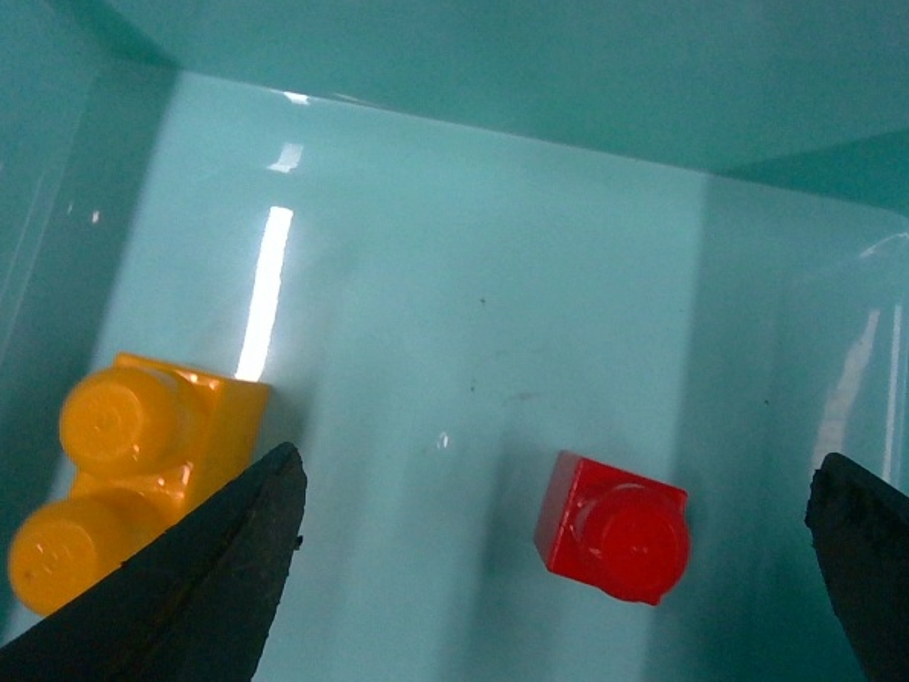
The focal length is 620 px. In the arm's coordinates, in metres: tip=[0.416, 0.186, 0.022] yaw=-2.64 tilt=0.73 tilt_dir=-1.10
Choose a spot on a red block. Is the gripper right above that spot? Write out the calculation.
Red block: at (616, 528)
Where the gripper would land: (518, 463)
Error right in the image ≈ 0.020 m
Error up in the image ≈ -0.013 m
Image right, in the arm's axes = (cos(yaw), sin(yaw)) = (cos(-2.64), sin(-2.64)) = (-0.877, -0.481)
Image up, in the arm's axes = (-sin(yaw), cos(yaw)) = (0.481, -0.877)
Move = error right · image right + error up · image up = 0.020 · (-0.877, -0.481) + (-0.013) · (0.481, -0.877) = (-0.024, 0.002) m
New position = tip + move = (0.416, 0.186) + (-0.024, 0.002) = (0.392, 0.188) m
Distance to move = √((-0.024)² + 0.002²) = 0.024 m
Lined up (within 0.02 m)? 0.024 ≥ 0.02, so no
